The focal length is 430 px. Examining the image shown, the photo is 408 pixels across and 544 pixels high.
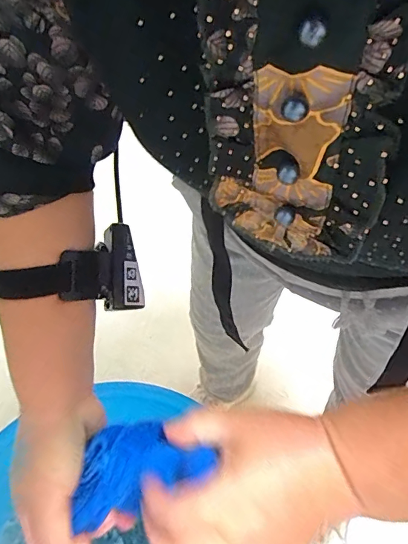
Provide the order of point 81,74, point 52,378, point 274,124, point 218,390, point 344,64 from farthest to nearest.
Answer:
point 218,390, point 52,378, point 81,74, point 274,124, point 344,64

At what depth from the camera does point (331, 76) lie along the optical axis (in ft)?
0.472

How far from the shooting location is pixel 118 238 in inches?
13.62

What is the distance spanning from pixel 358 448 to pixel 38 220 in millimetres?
234

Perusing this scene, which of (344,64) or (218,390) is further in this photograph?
(218,390)

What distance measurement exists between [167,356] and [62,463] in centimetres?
78.7

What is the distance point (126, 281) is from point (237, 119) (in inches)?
8.00

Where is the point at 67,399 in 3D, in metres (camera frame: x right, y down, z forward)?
(-0.093, 0.084, 0.295)

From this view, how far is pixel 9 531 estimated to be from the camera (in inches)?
21.24

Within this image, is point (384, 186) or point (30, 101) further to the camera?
point (30, 101)

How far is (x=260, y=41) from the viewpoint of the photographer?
138 millimetres

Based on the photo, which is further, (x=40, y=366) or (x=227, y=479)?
(x=40, y=366)

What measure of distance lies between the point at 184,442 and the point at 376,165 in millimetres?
215

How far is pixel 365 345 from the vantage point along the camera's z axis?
0.557 m

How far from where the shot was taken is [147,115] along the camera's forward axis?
8.32 inches

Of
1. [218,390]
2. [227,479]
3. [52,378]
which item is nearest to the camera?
[227,479]

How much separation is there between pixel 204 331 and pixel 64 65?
0.535m

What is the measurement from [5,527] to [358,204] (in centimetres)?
57.3

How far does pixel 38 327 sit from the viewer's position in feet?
0.944

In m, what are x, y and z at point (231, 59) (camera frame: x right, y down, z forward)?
(0.010, -0.075, 0.146)

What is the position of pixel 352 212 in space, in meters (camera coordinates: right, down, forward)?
(0.060, -0.025, 0.181)

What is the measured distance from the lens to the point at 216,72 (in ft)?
0.499

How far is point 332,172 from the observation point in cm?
17.2
